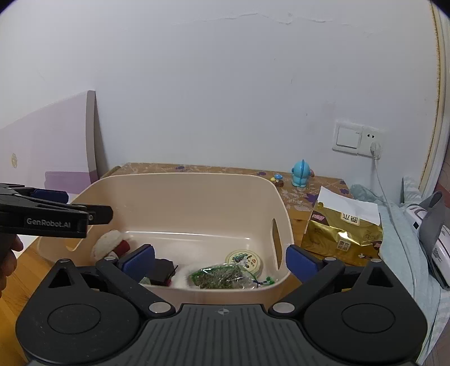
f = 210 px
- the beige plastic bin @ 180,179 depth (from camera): 0.32 meters.
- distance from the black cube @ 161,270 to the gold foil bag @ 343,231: 0.27 meters.
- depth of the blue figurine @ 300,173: 0.50 meters.
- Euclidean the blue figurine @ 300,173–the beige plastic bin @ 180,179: 0.32 meters.
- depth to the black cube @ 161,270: 0.26 meters.
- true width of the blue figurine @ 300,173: 0.05 meters.
